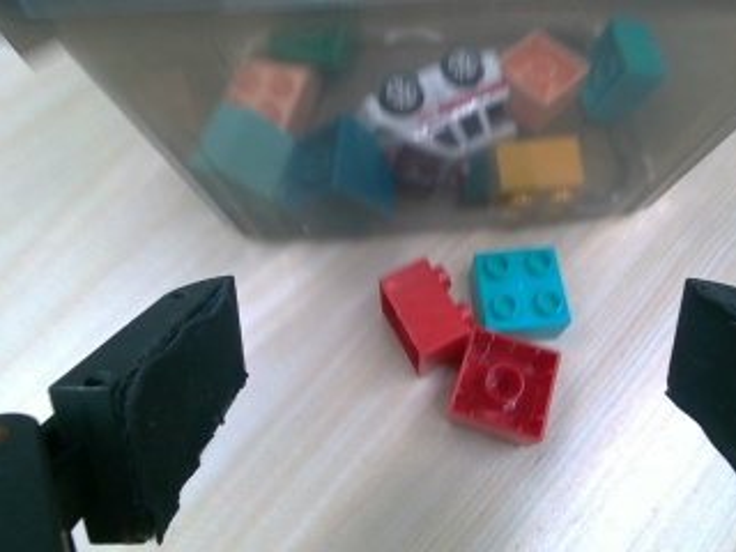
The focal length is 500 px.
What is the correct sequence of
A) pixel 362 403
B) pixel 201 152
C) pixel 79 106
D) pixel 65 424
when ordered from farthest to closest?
pixel 79 106 → pixel 362 403 → pixel 201 152 → pixel 65 424

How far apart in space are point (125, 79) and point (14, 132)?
0.17 m

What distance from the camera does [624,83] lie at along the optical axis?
0.418 ft

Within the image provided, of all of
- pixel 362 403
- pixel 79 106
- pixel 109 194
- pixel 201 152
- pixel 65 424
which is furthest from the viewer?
pixel 79 106

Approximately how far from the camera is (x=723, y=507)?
0.16 meters

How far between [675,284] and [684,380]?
13.4 cm

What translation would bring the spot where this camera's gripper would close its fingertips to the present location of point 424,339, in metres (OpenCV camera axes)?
(0.000, 0.013, 0.053)

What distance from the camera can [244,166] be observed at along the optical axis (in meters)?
0.16

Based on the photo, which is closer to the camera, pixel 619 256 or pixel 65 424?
pixel 65 424

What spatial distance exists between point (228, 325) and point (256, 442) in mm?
109

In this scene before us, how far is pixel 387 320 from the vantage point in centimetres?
20.1

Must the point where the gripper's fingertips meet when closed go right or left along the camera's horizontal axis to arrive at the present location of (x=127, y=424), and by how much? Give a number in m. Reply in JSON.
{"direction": "left", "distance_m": 0.049}

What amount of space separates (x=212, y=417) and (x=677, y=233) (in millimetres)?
206

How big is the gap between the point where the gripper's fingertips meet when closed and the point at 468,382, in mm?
67

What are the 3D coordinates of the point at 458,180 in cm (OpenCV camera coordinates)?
(3.2, -3.4, 17.5)

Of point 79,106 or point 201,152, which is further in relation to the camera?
point 79,106

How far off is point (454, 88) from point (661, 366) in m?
0.14

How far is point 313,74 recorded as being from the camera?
0.12 m

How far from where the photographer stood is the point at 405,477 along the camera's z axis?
0.18m

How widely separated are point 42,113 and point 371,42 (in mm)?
221

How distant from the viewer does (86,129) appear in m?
0.25

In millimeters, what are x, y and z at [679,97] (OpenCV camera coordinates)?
(89, -51, 135)

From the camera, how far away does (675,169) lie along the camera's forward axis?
174mm

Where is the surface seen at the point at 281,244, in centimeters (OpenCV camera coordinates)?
(-3.6, -1.3, 22.0)

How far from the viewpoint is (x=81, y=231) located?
23.0 cm

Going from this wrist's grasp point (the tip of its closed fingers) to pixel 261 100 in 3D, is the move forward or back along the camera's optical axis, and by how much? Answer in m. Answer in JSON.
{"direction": "forward", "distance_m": 0.019}
